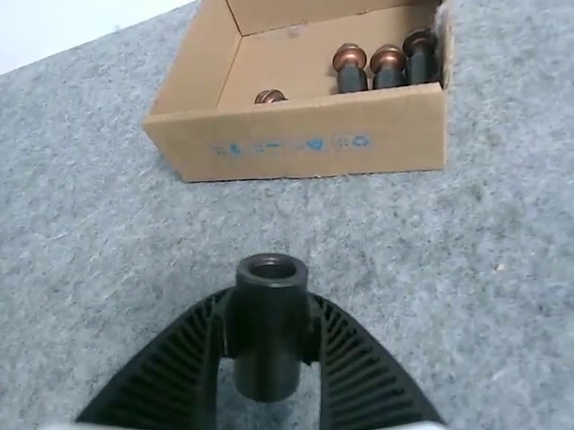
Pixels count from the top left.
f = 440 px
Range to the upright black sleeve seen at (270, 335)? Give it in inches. 4.4 inches
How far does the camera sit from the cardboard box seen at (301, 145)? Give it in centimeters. 22.2 centimeters
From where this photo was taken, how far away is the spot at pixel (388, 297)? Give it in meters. 0.188 meters
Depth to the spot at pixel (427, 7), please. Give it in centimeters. 29.4 centimeters
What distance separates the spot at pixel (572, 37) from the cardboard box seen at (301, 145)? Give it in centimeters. 16.2 centimeters
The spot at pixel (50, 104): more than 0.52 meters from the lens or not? nope
